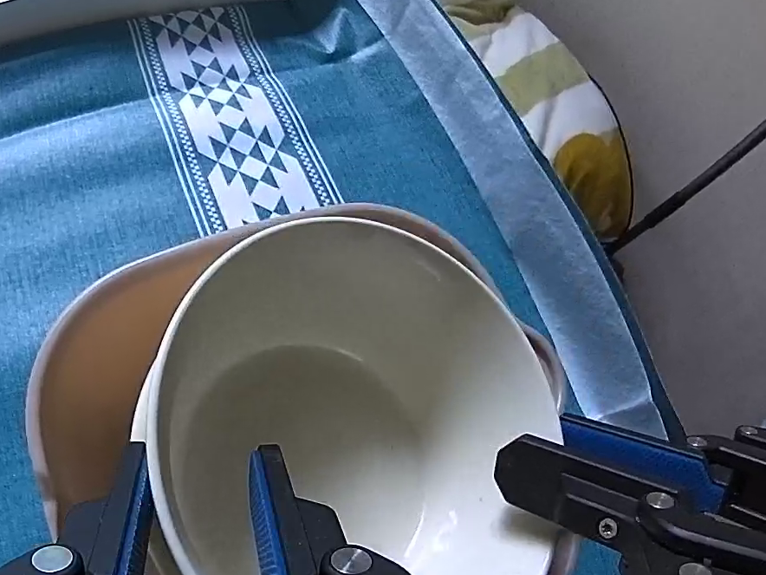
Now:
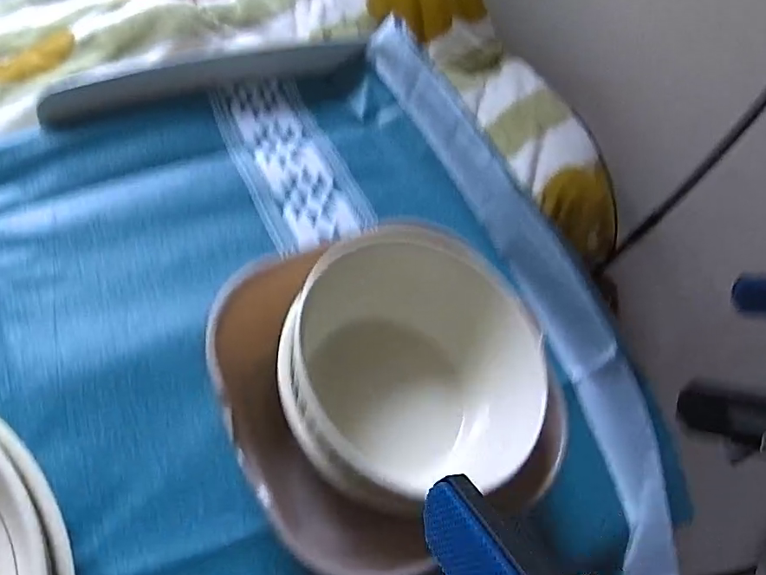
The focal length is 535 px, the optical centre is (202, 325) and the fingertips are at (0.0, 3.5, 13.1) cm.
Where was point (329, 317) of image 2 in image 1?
[231, 342]
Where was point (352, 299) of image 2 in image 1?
[267, 315]
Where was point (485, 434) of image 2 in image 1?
[455, 525]
